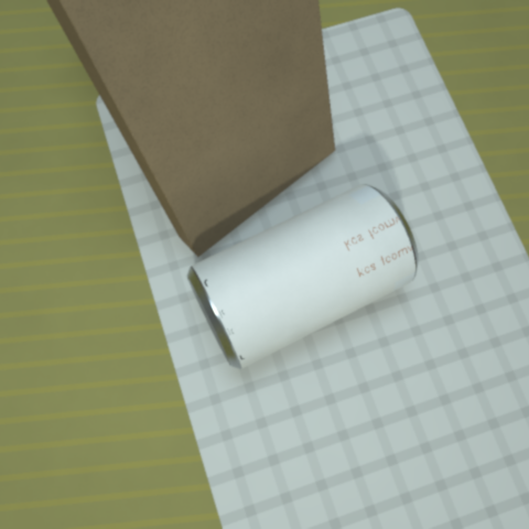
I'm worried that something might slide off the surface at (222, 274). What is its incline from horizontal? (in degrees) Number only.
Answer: 26
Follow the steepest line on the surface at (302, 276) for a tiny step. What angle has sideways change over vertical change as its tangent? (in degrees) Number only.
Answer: 79
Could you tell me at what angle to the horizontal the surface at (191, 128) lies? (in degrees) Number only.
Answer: 69
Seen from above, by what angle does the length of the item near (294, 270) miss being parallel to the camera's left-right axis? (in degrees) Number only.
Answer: 27
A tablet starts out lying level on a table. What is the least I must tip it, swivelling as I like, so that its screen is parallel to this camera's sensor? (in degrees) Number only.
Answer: 16
